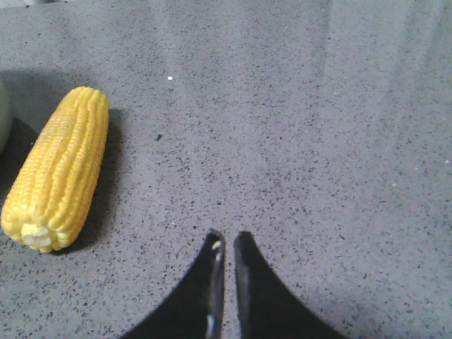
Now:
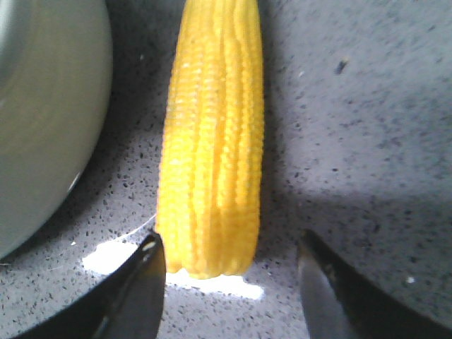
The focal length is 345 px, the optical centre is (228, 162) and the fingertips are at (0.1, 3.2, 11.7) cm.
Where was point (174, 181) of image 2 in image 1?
[26, 169]
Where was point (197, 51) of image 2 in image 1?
[61, 112]
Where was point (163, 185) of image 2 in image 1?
[19, 174]
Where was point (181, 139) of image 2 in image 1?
[37, 148]
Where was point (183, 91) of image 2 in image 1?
[46, 129]
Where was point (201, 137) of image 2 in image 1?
[51, 145]
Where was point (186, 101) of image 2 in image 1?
[47, 133]
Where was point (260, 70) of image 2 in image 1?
[102, 129]
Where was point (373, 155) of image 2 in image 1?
[173, 176]
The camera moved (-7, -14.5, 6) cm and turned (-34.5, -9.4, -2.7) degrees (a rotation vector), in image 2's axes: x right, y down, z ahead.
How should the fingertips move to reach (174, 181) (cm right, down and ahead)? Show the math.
In image 1: (26, 169)
Lens distortion: small
With the camera's turn undone = (26, 169) rotated by (34.5, 9.4, 2.7) degrees = (72, -66)
Parallax in y = -66 - 181 = -247 px
Pixels from centre = -66 - 162 = -228 px
Depth = (focal length * move down - pixels from centre * move ahead) / parallax = (345 * (-14.5) - (-228) * 6) / (-247) = (-5002.5 - (-1368)) / (-247) = -3634.5 / (-247) = 14.7 cm
Right of the camera = (x - centre x) * depth / focal length = (174 - 228) * 14.7 / 345 = -2.3 cm
Down from the camera = (y - centre y) * depth / focal length = (181 - 162) * 14.7 / 345 = 0.8 cm
From the fingertips = (right, down, depth) - fingertips = (-2.3, 0.8, 14.7) - (0.1, 3.2, 11.7) = (-2.4, -2.4, 3.0) cm
Between the fingers? no
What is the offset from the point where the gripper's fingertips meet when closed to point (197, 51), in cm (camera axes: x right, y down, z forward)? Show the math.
In image 1: (61, 112)
Lens distortion: small
With the camera's turn undone = (61, 112) rotated by (34.5, 9.4, 2.7) degrees = (94, -151)
Parallax in y = -151 - 51 = -202 px
Pixels from centre = -151 - 162 = -313 px
Depth = (focal length * move down - pixels from centre * move ahead) / parallax = (345 * (-14.5) - (-313) * 6) / (-202) = (-5002.5 - (-1878)) / (-202) = -3124.5 / (-202) = 15.5 cm
Right of the camera = (x - centre x) * depth / focal length = (197 - 228) * 15.5 / 345 = -1.4 cm
Down from the camera = (y - centre y) * depth / focal length = (51 - 162) * 15.5 / 345 = -5.0 cm
From the fingertips = (right, down, depth) - fingertips = (-1.4, -5.0, 15.5) - (0.1, 3.2, 11.7) = (-1.5, -8.2, 3.8) cm
Between the fingers? no
